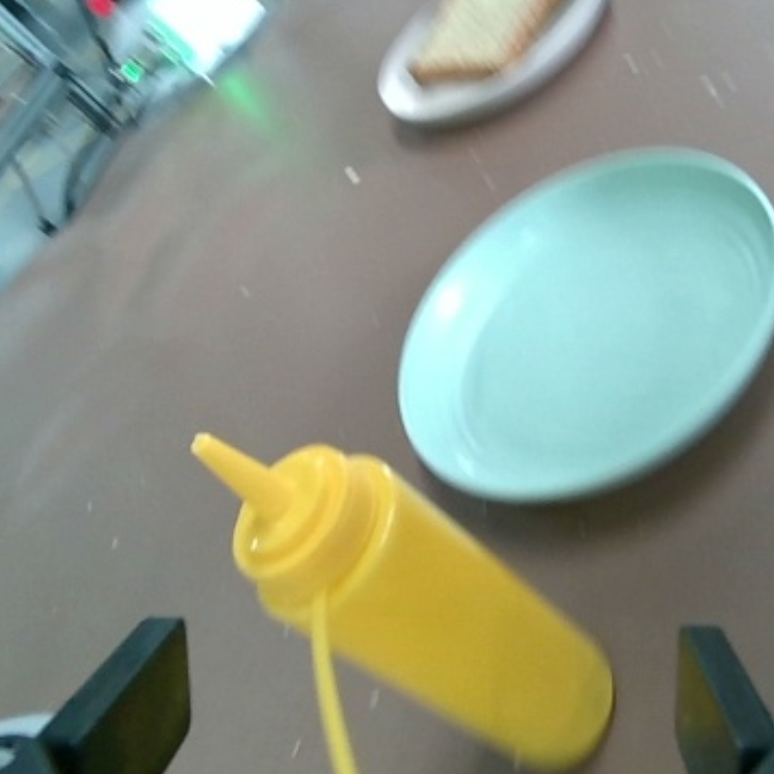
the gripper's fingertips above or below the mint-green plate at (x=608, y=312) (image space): Below
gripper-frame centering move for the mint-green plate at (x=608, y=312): Right: 7 centimeters, then up: 4 centimeters
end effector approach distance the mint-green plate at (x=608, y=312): 25 centimeters
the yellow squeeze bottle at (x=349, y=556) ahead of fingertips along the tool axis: 4 centimeters
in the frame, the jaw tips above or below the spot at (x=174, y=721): Above
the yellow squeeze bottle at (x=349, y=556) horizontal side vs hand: Left
